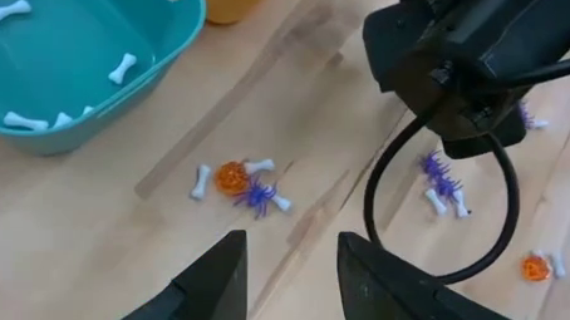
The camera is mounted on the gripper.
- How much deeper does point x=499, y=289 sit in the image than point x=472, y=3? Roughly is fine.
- 7 inches
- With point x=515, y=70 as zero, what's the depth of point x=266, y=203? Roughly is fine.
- 5 inches
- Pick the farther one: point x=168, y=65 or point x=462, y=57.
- point x=168, y=65
